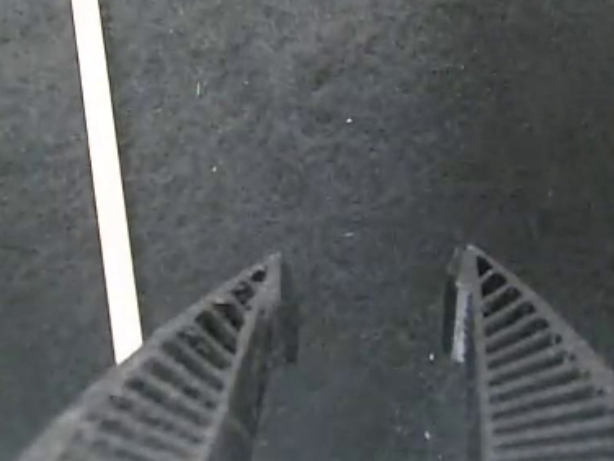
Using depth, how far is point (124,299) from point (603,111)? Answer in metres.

About 0.123 m, straight-line.

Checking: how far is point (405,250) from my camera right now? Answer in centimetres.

Around 17.0 cm.

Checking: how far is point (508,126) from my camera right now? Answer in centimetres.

That's 17.9 cm.

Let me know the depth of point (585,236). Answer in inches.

6.9 in from the camera.

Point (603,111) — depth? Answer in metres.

0.182 m from the camera.

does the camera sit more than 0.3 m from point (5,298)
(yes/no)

no

